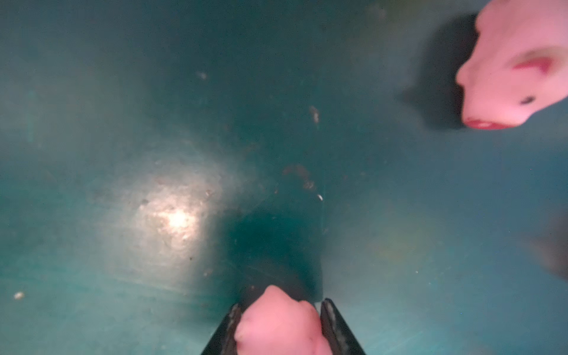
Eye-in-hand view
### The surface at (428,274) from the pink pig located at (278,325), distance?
0.086 metres

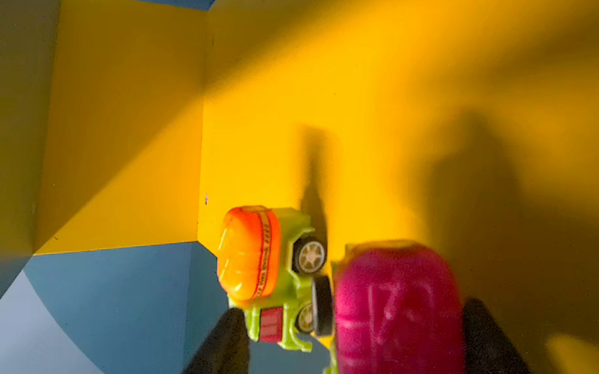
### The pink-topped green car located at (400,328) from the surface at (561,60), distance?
0.060 metres

